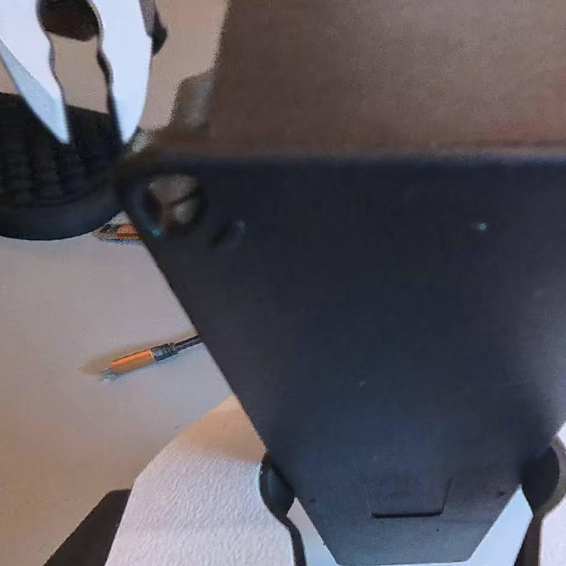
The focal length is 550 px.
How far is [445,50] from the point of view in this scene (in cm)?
5.2

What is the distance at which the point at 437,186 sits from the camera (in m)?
0.046

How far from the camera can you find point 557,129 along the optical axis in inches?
1.72

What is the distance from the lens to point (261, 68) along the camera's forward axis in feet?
0.177

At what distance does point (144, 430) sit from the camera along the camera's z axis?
0.290 meters
